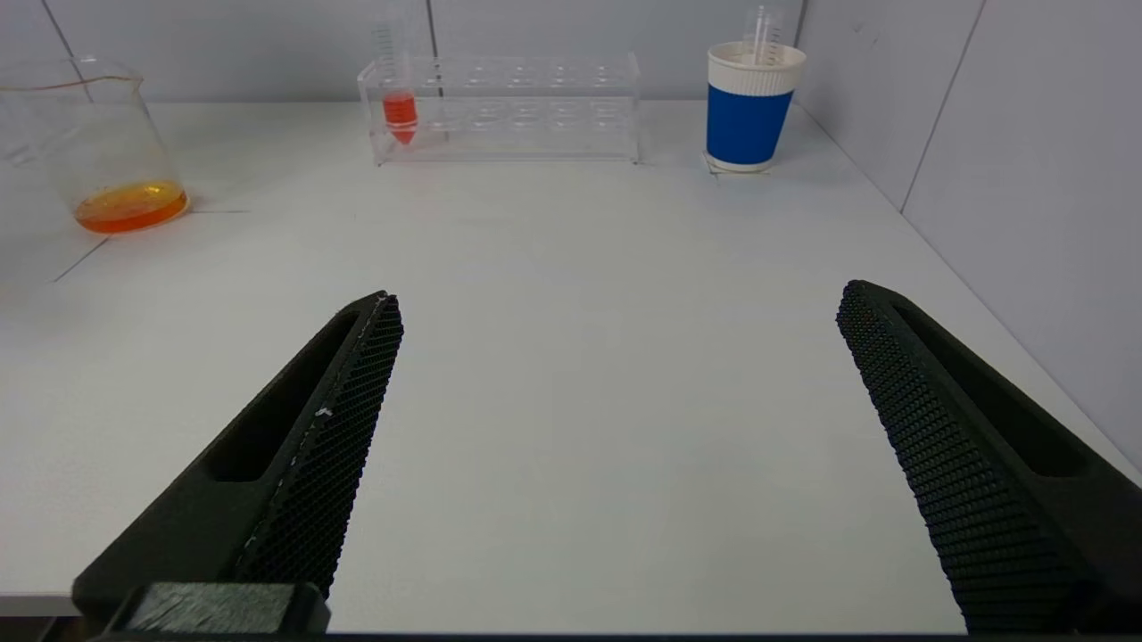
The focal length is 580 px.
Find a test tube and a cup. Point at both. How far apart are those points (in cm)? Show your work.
Test tube: pixel (759, 47), depth ≈ 48.8 cm
Cup: pixel (751, 87), depth ≈ 44.9 cm
Gap in the image plane ≈ 5.4 cm
Depth gap = 48.8 − 44.9 = 3.9 cm
Total distance = √(gap in the image plane² + depth gap²) = √(5.4² + 3.9²) = 6.7 cm
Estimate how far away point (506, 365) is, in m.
0.315
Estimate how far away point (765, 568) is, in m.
0.224
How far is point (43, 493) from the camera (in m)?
0.251
